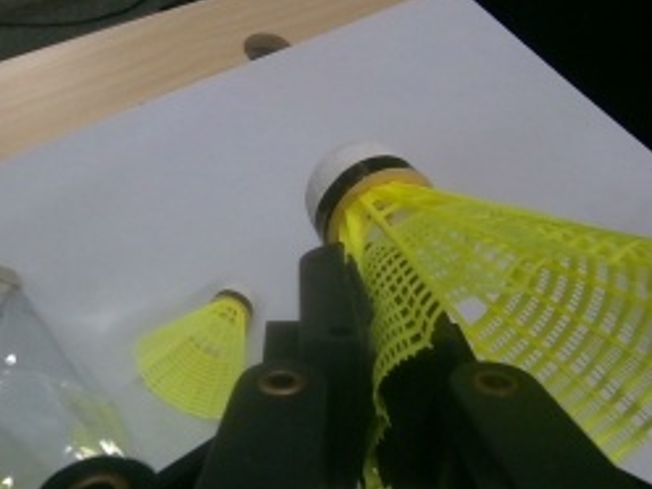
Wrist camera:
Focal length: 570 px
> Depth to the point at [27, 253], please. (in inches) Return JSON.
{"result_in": 13}
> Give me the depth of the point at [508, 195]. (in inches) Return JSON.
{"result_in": 19}
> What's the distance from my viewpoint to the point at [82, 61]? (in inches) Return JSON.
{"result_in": 18}
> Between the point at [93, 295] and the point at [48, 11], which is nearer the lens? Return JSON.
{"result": "point at [93, 295]"}
